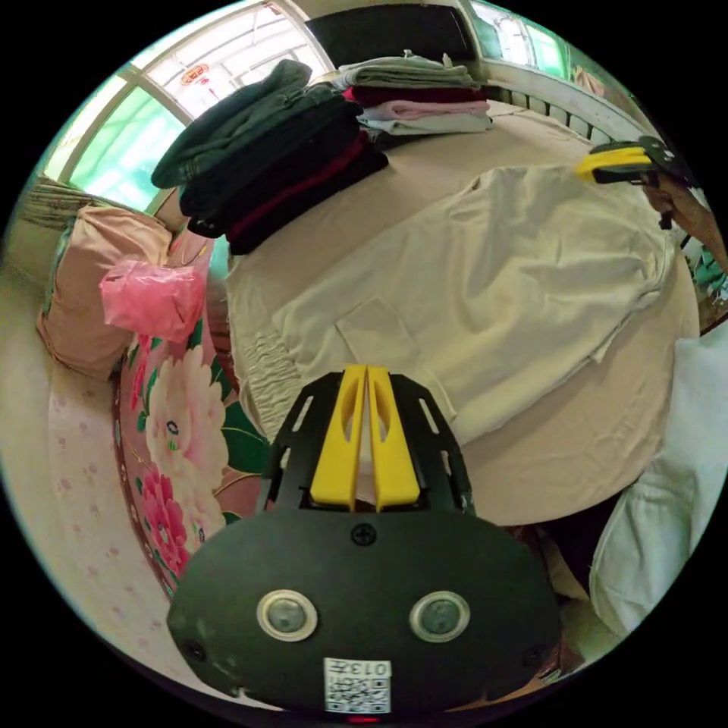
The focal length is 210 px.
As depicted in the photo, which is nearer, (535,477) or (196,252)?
(535,477)

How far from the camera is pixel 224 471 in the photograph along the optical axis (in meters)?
0.36

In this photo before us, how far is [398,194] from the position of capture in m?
0.30

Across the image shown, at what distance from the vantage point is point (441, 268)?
252 mm

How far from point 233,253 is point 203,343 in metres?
0.25

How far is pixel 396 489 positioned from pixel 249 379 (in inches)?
10.17

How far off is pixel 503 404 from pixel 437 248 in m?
0.22

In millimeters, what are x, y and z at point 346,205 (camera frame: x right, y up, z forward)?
(-38, 298, 320)

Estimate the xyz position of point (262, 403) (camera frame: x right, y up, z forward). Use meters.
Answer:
(-0.132, -0.042, 0.248)

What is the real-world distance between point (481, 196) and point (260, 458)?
0.59 meters

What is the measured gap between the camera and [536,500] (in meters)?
0.15

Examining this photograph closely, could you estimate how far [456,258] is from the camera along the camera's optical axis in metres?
0.25

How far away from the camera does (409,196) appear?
0.949 ft

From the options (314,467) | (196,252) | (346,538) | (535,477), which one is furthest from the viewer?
(196,252)

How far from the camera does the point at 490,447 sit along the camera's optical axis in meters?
0.18

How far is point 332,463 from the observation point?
0.07 meters

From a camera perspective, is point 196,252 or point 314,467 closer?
point 314,467

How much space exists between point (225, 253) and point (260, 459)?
0.45 meters

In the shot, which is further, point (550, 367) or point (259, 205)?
point (259, 205)

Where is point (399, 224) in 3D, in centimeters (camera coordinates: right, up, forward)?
(4.9, 22.5, 28.3)

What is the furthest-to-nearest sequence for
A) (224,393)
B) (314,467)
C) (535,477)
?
(224,393), (535,477), (314,467)

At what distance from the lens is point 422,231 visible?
271 millimetres

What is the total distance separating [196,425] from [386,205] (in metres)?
0.63
